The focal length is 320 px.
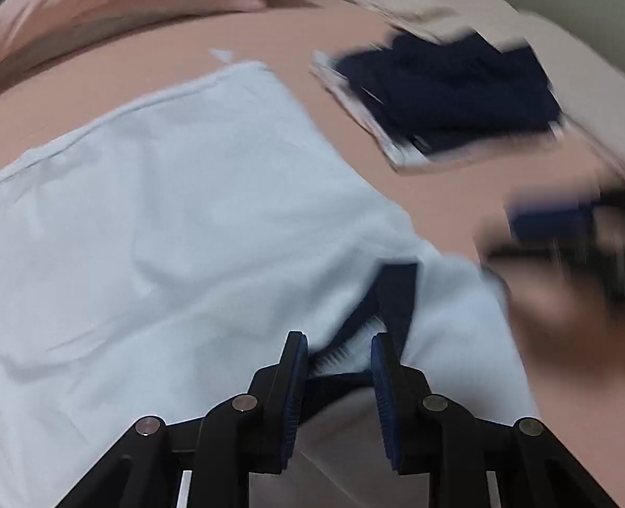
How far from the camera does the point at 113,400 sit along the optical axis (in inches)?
4.68

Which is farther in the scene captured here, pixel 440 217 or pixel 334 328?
pixel 440 217

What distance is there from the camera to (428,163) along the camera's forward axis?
21.4 centimetres

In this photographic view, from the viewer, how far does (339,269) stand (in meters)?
0.163

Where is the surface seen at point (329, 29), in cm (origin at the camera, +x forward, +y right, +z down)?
(39.2, 1.8, -32.9)

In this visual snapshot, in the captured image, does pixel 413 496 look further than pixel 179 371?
No

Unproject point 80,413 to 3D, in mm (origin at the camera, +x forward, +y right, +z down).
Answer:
(112, -114, 75)

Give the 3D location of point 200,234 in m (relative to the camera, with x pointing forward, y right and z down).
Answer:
(0.173, -0.062, -0.011)

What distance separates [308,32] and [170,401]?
1.486 ft

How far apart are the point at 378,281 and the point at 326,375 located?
0.054 meters

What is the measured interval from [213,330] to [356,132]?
0.579 feet

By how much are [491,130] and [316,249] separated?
0.177m

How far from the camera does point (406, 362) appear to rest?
138 millimetres

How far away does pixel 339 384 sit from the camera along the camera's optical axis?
0.127 metres

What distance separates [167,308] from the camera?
147 millimetres

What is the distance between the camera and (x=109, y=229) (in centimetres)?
17.2

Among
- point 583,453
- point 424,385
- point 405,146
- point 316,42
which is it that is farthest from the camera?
point 316,42

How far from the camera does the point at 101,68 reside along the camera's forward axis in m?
0.320

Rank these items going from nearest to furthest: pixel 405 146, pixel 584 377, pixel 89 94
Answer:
pixel 584 377 < pixel 405 146 < pixel 89 94

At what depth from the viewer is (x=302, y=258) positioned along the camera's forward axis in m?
0.167

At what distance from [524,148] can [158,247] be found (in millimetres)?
312

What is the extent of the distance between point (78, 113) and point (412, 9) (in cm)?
56.4

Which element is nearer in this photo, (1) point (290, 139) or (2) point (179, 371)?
(2) point (179, 371)
